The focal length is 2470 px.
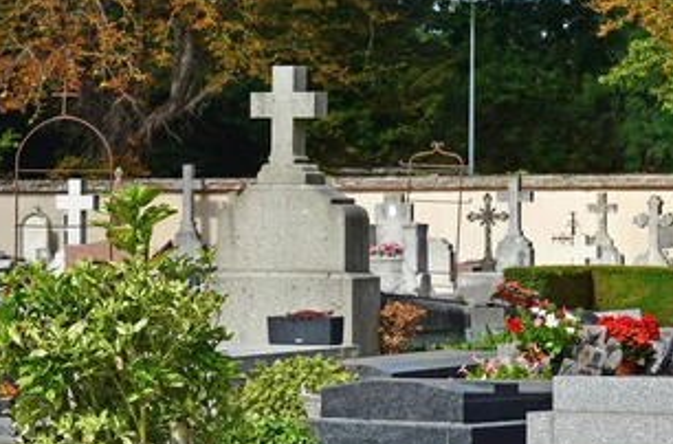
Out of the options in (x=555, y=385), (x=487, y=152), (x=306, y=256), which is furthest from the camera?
(x=487, y=152)

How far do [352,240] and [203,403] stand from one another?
10534 mm

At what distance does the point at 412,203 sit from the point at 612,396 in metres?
26.5

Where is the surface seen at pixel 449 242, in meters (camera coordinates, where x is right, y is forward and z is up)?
(1.86, 40.80, -0.34)

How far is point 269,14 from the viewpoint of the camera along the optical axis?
4512 cm

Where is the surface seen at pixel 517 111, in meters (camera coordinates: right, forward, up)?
(3.73, 51.21, 2.28)

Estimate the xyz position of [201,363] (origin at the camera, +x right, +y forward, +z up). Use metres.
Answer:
(-0.53, 9.67, -0.56)

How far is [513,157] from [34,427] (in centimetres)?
4202

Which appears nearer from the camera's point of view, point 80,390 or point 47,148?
point 80,390

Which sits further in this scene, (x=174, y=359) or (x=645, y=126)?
(x=645, y=126)

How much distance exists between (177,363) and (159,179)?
35.2m

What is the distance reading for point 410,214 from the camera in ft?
116

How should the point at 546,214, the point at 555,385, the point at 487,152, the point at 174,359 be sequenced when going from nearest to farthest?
the point at 174,359
the point at 555,385
the point at 546,214
the point at 487,152

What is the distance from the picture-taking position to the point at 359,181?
44256mm

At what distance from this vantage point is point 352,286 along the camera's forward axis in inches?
789

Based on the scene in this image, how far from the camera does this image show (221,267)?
20693mm

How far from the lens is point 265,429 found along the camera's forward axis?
12.4 metres

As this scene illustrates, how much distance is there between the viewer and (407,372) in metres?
16.4

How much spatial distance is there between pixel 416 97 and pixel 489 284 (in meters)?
20.6

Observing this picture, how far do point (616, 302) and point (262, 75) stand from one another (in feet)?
45.7

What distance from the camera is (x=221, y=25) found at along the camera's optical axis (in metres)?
44.1

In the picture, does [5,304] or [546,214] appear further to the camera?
[546,214]

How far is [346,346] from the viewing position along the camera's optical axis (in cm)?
1964
